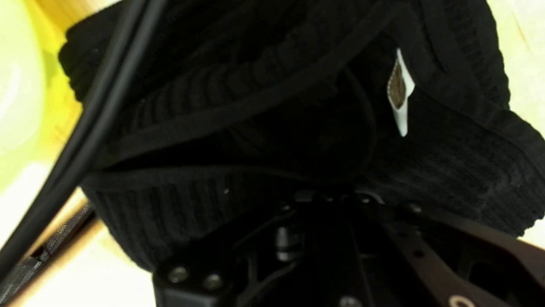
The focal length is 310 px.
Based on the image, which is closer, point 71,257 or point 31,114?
point 31,114

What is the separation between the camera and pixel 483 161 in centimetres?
15.8

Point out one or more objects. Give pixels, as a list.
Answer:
- cloth (239, 98)

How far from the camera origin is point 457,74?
17.1cm

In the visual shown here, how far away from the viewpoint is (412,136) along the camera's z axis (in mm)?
162

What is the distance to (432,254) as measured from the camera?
88 mm

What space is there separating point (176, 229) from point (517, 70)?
0.223 meters

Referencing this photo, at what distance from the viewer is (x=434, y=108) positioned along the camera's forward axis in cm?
16.5

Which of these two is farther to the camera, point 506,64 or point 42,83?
point 506,64

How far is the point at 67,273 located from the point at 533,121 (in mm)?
307

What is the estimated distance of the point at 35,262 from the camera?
174 mm

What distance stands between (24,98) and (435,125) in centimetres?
20.4

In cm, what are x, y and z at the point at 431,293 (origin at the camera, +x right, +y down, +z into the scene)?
(3.6, 3.2, 7.2)

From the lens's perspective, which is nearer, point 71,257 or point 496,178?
point 496,178

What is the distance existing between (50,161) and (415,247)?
0.171 metres

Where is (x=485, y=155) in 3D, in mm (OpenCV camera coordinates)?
(108, 1, 158)

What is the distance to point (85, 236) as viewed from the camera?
0.577 feet

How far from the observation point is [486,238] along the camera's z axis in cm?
10.2
